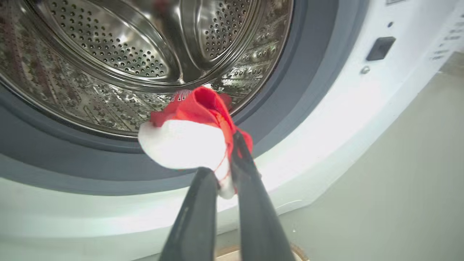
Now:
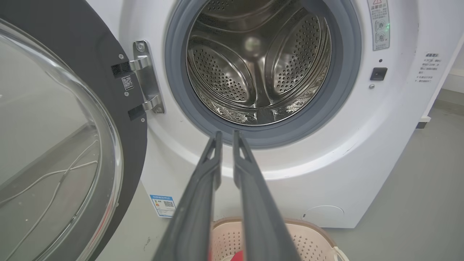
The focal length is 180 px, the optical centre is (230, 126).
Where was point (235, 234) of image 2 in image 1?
out of view
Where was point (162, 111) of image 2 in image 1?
out of view
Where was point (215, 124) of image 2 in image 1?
[104, 169]
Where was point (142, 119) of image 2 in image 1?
out of view
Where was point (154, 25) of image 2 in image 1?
out of view
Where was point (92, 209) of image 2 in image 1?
out of view
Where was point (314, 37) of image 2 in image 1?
out of view
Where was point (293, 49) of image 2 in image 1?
out of view
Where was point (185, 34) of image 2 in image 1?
out of view
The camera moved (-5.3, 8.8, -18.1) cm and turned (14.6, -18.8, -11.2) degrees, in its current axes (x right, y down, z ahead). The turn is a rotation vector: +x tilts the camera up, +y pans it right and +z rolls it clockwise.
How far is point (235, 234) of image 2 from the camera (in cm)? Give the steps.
Same point in image 1: out of view, so can't triangulate
Depth by eye ≈ 46.4 cm
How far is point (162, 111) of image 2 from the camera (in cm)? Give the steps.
Same point in image 1: out of view, so can't triangulate
Depth by eye ≈ 38.4 cm
